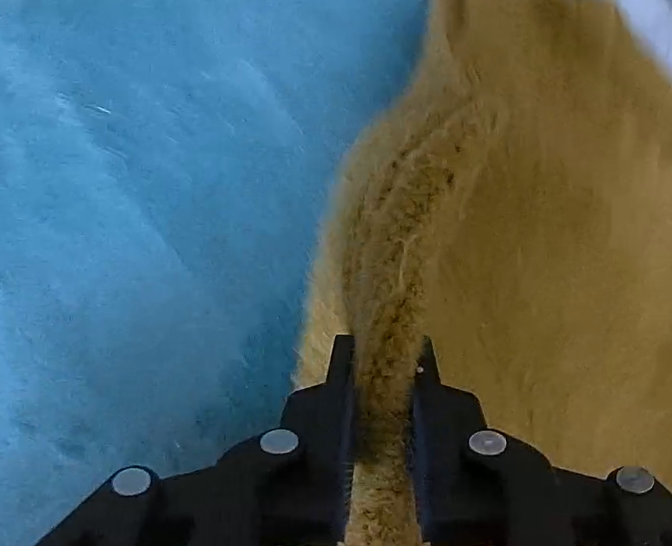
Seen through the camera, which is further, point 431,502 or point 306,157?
point 306,157

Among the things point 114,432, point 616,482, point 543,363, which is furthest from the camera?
point 543,363

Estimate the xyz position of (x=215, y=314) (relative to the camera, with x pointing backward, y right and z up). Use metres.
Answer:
(-0.169, -0.043, -0.015)

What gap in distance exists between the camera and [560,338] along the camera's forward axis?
8.62 inches

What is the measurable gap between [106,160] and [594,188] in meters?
0.246

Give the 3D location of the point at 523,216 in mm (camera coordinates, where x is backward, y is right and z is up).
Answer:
(-215, 88, 25)

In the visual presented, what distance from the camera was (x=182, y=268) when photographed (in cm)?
16.6

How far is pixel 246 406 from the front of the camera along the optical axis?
170mm

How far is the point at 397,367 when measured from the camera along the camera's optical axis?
0.116 metres

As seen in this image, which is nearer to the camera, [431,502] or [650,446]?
[431,502]

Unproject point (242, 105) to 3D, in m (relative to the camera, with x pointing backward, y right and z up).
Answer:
(-0.181, -0.038, 0.065)

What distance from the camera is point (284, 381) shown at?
0.581ft

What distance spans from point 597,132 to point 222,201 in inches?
8.86

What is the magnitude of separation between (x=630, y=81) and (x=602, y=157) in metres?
0.082

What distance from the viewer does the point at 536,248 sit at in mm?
219

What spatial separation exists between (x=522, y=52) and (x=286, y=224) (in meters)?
0.172

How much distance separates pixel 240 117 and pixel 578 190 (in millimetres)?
181

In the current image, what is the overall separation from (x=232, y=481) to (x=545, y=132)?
23.4 cm

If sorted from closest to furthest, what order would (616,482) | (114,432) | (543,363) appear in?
(616,482), (114,432), (543,363)

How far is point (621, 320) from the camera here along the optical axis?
0.772 feet

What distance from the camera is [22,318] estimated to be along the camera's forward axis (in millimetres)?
141

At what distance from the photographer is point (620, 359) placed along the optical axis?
9.14 inches

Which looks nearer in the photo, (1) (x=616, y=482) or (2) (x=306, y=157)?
(1) (x=616, y=482)
